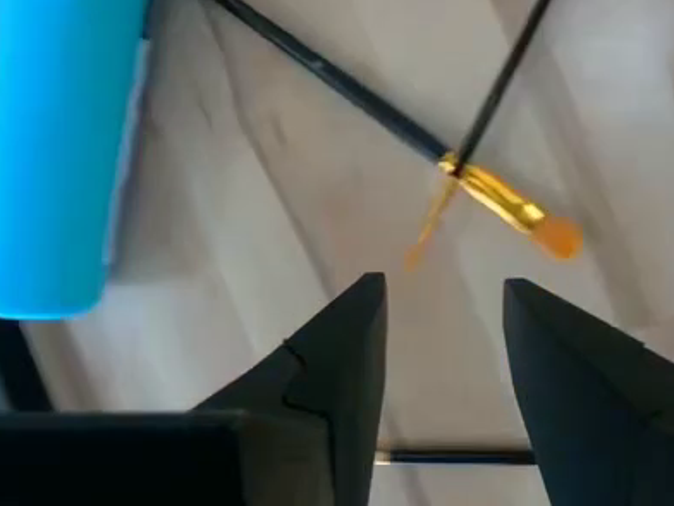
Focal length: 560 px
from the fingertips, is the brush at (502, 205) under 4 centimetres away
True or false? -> False.
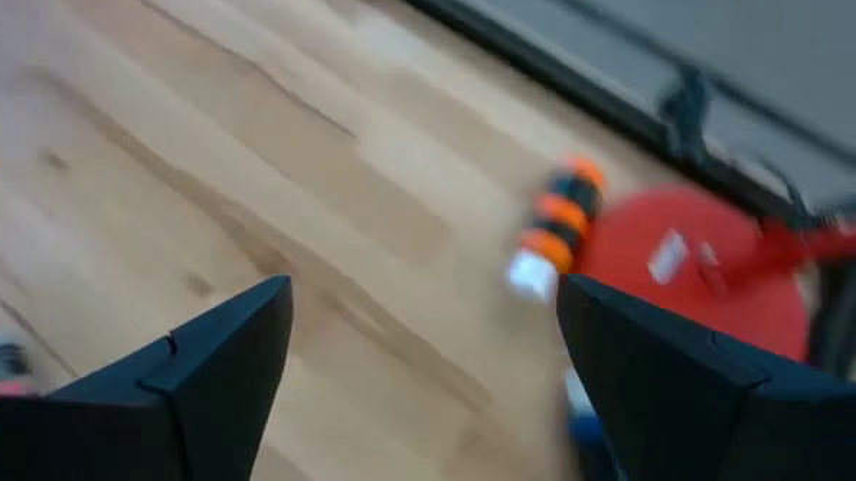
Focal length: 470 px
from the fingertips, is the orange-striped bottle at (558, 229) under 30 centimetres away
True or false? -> True.
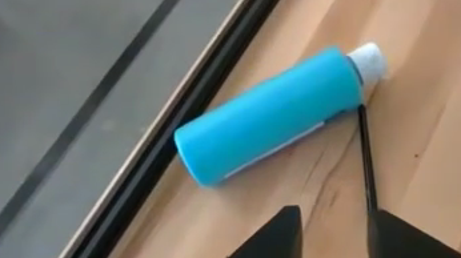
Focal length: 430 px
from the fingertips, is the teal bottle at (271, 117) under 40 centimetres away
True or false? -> True.
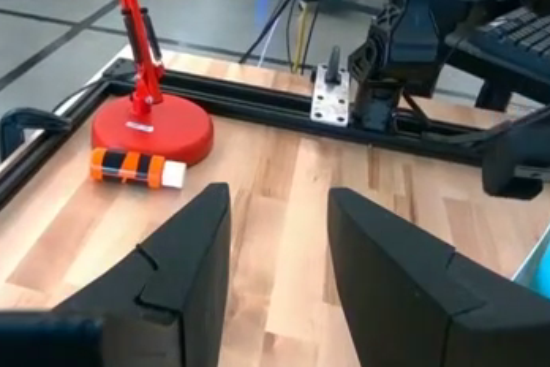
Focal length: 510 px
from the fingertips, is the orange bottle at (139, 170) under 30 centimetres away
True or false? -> False.
